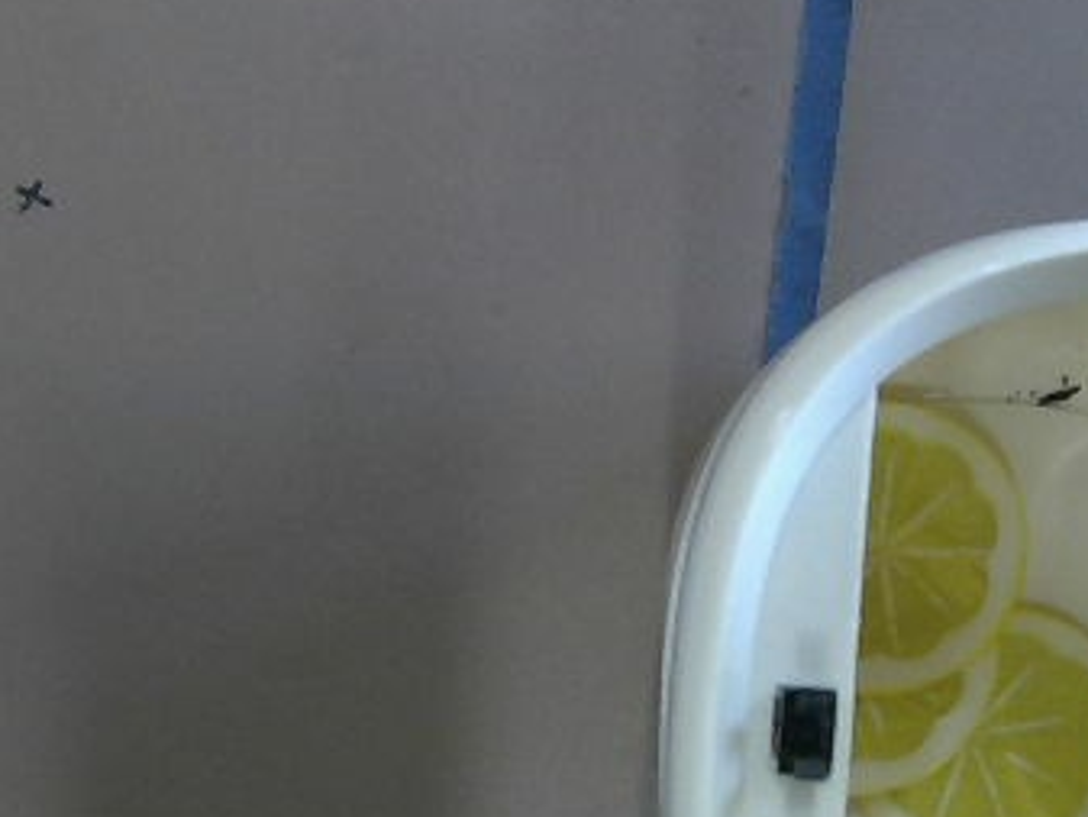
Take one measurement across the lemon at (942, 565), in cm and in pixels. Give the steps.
Real span ≈ 5.5 cm
Opposite edges: (933, 682), (955, 421)
Span in the image = √((955 - 933)² + (682 - 421)²) = 262 px
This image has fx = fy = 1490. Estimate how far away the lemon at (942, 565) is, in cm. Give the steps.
Depth = focal length × real span / span in the image = 1490 × 5.5 / 262 = 31.3 cm
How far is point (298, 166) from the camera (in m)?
0.324
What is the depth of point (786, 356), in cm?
19.1
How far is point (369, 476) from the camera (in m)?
0.328
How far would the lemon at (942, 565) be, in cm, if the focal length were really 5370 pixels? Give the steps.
Depth = focal length × real span / span in the image = 5370 × 5.5 / 262 = 112.7 cm
